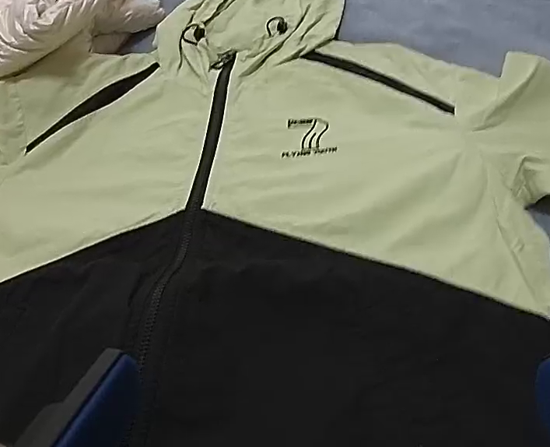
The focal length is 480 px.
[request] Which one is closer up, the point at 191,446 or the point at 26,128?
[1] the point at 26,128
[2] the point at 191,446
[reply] 2
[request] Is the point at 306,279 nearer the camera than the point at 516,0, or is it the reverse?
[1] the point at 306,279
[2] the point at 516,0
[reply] 1
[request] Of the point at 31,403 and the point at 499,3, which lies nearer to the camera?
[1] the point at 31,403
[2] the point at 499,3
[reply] 1
